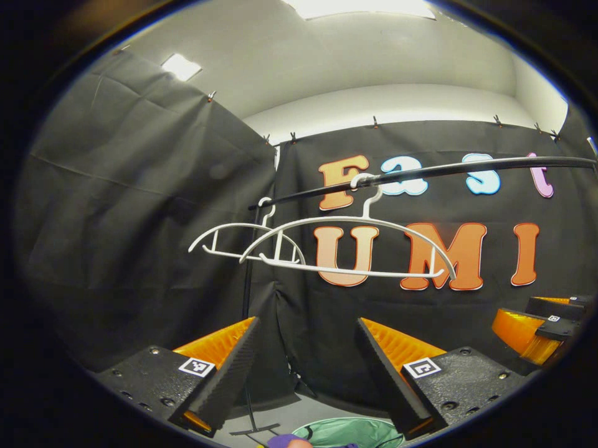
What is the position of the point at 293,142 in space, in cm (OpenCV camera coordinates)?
(-4.8, -63.1, 126.2)

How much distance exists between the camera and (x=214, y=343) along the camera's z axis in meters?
0.10

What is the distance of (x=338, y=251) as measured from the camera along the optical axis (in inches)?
34.67

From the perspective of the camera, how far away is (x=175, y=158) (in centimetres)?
64.5

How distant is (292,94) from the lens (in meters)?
1.90

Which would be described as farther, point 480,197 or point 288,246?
point 288,246

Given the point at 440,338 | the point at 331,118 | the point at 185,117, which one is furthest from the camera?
the point at 331,118

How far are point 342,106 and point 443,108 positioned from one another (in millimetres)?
1000

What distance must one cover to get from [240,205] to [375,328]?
3.103ft

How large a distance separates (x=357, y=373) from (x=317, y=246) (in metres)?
0.74

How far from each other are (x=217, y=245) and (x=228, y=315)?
1.256ft

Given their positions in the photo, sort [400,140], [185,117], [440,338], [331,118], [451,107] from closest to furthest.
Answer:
[440,338]
[185,117]
[400,140]
[451,107]
[331,118]

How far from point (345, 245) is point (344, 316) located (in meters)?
0.37

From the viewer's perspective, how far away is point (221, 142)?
865 millimetres

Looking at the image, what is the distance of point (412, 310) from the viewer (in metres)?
0.61

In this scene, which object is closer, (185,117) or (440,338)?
(440,338)

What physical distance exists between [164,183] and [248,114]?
230.2cm

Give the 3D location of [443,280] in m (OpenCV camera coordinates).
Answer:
(0.531, 0.237, 0.569)

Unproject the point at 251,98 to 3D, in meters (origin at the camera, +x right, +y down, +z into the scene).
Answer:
(-0.629, -1.787, 1.989)

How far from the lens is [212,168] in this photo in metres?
0.82

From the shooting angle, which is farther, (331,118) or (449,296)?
(331,118)

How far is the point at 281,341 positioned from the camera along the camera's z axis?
2.976ft

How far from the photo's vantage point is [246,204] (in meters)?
1.01
